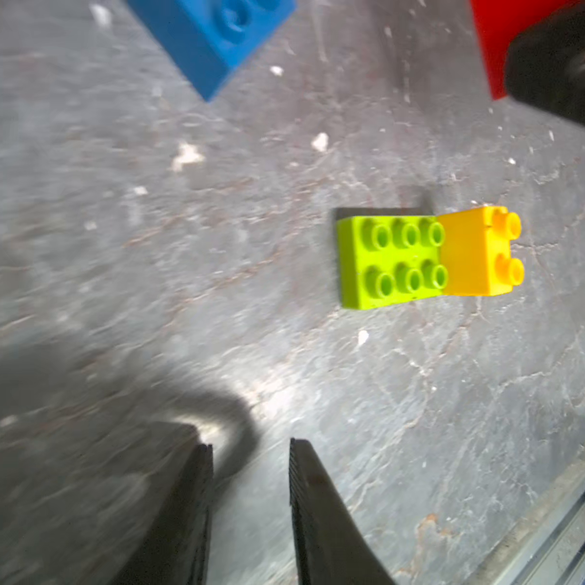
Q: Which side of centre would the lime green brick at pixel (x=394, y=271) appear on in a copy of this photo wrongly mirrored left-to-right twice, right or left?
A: right
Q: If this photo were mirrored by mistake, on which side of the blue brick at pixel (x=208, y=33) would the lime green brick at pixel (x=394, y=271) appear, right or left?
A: left
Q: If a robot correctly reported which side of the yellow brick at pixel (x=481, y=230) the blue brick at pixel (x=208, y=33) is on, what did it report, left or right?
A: left
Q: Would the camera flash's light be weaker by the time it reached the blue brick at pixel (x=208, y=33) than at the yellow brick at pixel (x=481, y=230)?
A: no
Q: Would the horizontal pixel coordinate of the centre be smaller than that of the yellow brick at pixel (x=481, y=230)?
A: yes
